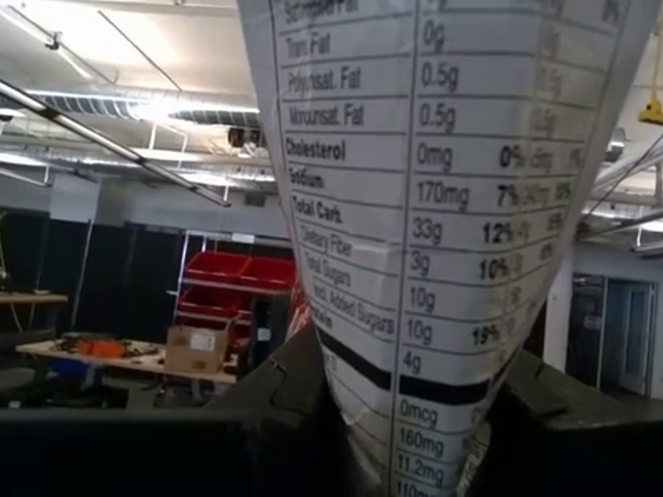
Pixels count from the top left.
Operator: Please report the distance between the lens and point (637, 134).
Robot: approximately 3.60 m
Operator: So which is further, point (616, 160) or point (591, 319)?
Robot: point (591, 319)
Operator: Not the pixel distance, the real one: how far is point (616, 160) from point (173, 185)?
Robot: approximately 4.77 m
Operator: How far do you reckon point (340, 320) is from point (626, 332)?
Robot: approximately 6.29 m
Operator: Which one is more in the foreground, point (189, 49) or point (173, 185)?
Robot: point (189, 49)
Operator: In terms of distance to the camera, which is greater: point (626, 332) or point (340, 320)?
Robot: point (626, 332)
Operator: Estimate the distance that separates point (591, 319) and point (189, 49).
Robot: approximately 5.27 m
